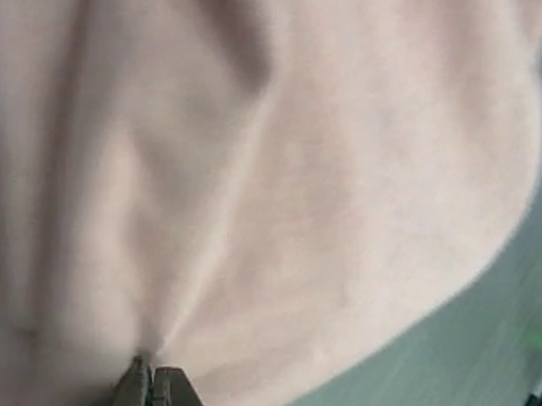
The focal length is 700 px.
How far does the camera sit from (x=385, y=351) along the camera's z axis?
0.969 ft

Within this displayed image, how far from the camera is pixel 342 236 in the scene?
0.17 m

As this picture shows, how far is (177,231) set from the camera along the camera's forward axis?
0.450 ft

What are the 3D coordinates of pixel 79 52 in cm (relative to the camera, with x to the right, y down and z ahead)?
(-3.5, -2.7, 12.7)

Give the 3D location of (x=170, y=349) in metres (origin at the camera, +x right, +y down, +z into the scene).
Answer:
(-0.021, 0.031, 0.145)

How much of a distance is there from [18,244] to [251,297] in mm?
54

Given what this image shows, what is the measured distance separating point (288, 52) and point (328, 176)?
0.098 ft

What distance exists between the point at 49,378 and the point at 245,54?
73mm

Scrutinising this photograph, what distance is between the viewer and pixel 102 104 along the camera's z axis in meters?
0.13

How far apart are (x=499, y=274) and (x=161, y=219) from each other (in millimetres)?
287

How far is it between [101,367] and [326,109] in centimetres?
7.4

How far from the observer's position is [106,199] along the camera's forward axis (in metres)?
0.13

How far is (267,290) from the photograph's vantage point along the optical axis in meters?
0.16

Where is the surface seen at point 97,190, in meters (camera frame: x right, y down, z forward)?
(-0.032, -0.002, 0.127)

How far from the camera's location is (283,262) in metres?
0.16

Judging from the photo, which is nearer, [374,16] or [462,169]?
[374,16]

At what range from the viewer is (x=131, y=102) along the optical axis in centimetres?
13.0

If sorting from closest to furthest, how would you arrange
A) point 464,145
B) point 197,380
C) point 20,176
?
point 20,176
point 197,380
point 464,145

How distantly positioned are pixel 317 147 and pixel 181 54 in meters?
0.04

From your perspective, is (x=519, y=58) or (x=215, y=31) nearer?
(x=215, y=31)

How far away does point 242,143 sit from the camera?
0.14 meters

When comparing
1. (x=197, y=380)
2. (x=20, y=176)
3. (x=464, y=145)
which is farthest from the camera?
(x=464, y=145)

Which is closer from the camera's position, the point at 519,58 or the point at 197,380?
the point at 197,380
